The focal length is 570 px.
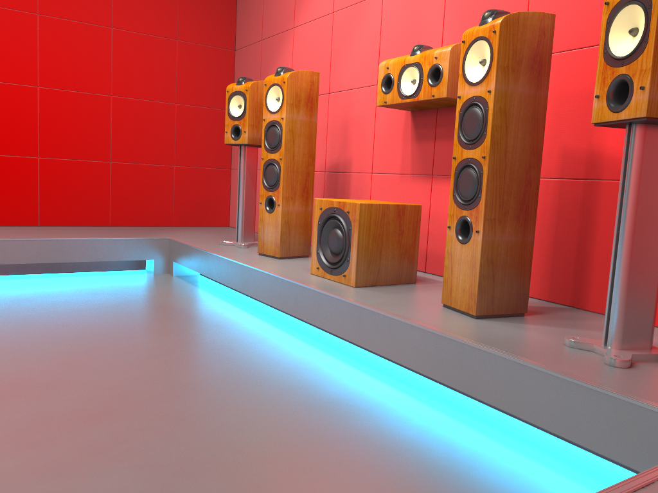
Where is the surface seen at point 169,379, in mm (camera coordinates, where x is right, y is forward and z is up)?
(-536, 1922, -448)

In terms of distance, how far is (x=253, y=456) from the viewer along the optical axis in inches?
55.8

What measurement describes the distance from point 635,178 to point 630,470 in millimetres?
757

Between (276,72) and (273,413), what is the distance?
203 cm

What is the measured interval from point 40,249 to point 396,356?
8.36ft

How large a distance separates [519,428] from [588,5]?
1.59 m

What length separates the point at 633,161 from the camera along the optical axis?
1.52 meters

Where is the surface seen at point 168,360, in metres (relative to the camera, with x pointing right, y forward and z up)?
(-0.59, 2.11, -0.42)

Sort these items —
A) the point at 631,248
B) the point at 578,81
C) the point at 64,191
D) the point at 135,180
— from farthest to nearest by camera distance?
1. the point at 135,180
2. the point at 64,191
3. the point at 578,81
4. the point at 631,248

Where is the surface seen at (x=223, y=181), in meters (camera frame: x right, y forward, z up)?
(-0.91, 4.92, 0.56)

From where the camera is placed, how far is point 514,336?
5.72 feet

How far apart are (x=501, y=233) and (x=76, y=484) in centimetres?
145

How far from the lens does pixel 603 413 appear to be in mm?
1305

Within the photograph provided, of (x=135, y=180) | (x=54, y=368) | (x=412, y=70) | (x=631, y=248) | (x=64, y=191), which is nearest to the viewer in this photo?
(x=631, y=248)

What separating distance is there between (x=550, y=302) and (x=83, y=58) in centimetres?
367

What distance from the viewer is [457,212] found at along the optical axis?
204 cm

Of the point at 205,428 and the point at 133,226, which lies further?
the point at 133,226

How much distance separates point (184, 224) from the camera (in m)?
4.77

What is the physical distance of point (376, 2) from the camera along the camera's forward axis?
10.6 feet

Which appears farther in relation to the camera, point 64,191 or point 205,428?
point 64,191

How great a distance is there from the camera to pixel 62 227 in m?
4.19

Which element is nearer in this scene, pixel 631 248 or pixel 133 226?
pixel 631 248

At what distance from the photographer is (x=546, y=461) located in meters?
1.48
